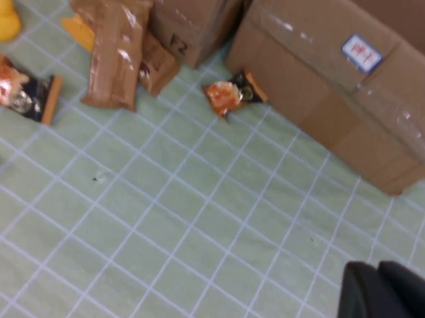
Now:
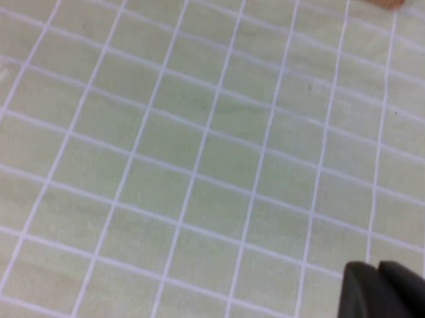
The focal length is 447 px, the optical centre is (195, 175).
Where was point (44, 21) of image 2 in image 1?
[137, 148]
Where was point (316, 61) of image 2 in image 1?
[321, 221]
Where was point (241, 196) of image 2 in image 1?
[239, 308]
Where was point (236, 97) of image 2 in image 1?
[255, 233]
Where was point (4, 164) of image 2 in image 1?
[85, 241]
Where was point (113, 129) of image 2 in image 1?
[163, 235]
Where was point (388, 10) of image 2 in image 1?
[388, 195]
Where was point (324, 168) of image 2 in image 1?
[307, 304]
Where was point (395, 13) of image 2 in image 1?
[393, 199]
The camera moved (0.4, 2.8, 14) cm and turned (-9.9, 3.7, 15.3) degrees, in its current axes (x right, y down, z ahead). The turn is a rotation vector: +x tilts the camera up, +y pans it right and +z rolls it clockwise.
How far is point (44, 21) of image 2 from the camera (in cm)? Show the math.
In image 1: (137, 148)
Lens distortion: small
Corrected for the turn = (137, 148) rotated by (9.9, -3.7, -15.3) degrees = (90, 90)
Shift in y = 90 − 21 = 69 px
Pixels from centre = 90 − 175 = -85 px
Depth = (focal length × move down − pixels from centre × move ahead) / shift = (447 × 2.8 − (-85) × 14) / 69 = (1251.6 − (-1190)) / 69 = 2441.6 / 69 = 35.4 cm
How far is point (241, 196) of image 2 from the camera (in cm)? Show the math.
In image 1: (239, 308)
Lens distortion: small
Corrected for the turn = (239, 308) rotated by (9.9, -3.7, -15.3) degrees = (231, 216)
Shift in y = 216 − 196 = 20 px
Pixels from centre = 216 − 175 = 41 px
Depth = (focal length × move down − pixels from centre × move ahead) / shift = (447 × 2.8 − 41 × 14) / 20 = (1251.6 − 574) / 20 = 677.6 / 20 = 33.9 cm
